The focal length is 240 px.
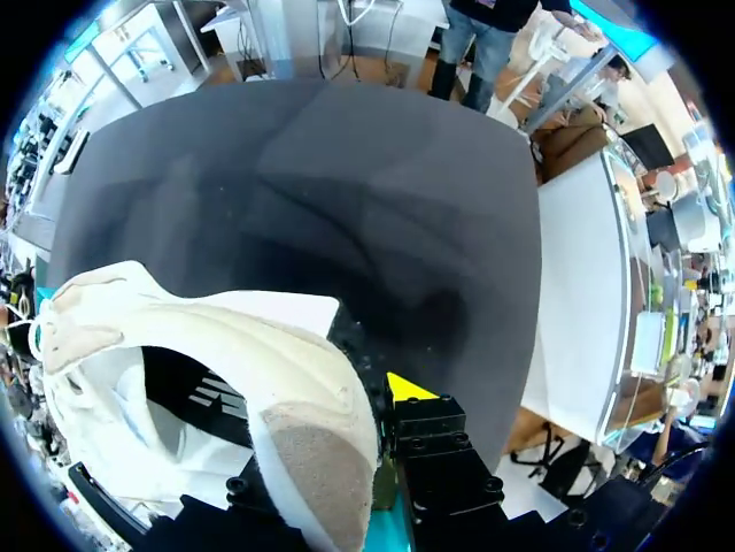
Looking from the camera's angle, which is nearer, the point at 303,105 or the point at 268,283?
the point at 268,283

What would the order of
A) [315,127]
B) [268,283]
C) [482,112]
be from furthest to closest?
[482,112]
[315,127]
[268,283]

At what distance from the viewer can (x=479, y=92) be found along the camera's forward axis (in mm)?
897

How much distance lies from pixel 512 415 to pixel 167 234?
0.810m

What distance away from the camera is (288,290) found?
376 millimetres

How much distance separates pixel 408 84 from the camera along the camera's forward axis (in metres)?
1.015

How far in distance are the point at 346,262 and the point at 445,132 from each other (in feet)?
1.163

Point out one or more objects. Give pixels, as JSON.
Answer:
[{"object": "shoe", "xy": [231, 381]}]

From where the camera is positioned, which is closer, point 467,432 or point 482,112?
point 467,432

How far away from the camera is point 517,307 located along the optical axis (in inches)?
16.16

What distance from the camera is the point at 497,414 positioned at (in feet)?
1.277

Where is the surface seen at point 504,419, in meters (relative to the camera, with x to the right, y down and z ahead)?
(0.293, 0.289, 0.390)

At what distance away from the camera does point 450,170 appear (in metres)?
0.422

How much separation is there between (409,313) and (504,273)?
20.9cm

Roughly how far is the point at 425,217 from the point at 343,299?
199 mm

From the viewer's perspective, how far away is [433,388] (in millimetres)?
383

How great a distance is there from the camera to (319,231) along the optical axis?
1.275 feet

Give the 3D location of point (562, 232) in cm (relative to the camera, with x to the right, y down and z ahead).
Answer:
(84.4, -20.9, 77.6)
